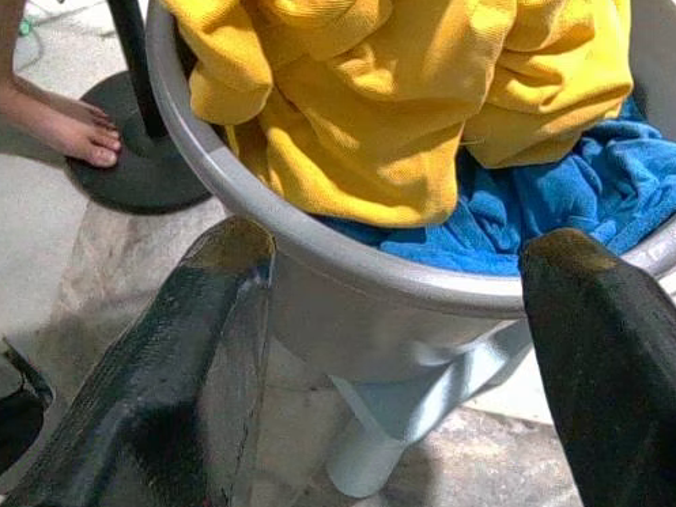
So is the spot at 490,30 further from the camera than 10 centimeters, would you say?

Yes

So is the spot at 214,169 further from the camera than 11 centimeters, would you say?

Yes

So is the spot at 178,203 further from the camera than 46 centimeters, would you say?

Yes

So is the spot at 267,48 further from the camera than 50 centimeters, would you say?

No

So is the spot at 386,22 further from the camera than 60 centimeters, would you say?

No

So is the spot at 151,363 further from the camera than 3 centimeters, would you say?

Yes

